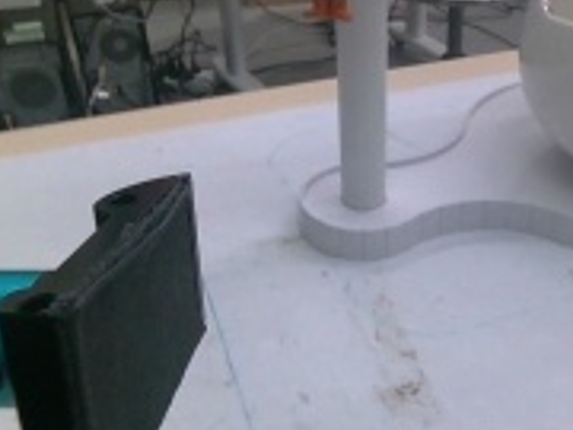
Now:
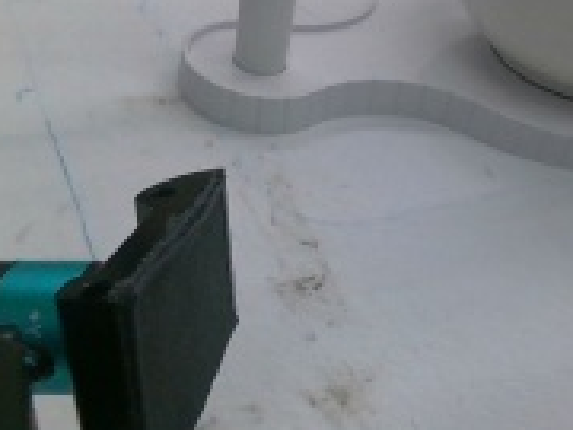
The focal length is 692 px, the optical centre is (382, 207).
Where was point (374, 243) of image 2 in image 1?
[464, 349]
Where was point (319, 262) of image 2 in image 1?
[417, 370]
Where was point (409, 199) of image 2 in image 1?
[497, 306]
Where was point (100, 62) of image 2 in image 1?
[237, 213]
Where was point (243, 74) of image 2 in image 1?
[348, 211]
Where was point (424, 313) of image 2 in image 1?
[510, 410]
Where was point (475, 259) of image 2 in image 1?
[558, 357]
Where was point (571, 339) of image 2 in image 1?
out of view
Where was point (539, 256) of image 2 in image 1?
out of view
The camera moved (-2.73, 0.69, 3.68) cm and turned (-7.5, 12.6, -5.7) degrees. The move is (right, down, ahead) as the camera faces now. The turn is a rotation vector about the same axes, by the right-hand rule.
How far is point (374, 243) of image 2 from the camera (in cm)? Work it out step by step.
Same point in image 1: (464, 349)
Lens distortion: small
Corrected for the turn = (464, 349) rotated by (7.5, -12.6, 5.7) degrees = (301, 256)
Shift in x = 301 - 374 = -73 px
Pixels from centre = 301 - 382 = -81 px
Depth = (focal length × move right - pixels from centre × move ahead) / shift = (692 × (-2.73) - (-81) × 3.68) / (-73) = (-1889.16 - (-298.08)) / (-73) = -1591.08 / (-73) = 21.8 cm
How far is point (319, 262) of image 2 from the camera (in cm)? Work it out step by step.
Same point in image 1: (417, 370)
Lens distortion: small
Corrected for the turn = (417, 370) rotated by (7.5, -12.6, 5.7) degrees = (253, 273)
Shift in x = 253 - 319 = -66 px
Pixels from centre = 253 - 382 = -129 px
Depth = (focal length × move right - pixels from centre × move ahead) / shift = (692 × (-2.73) - (-129) × 3.68) / (-66) = (-1889.16 - (-474.72)) / (-66) = -1414.44 / (-66) = 21.4 cm
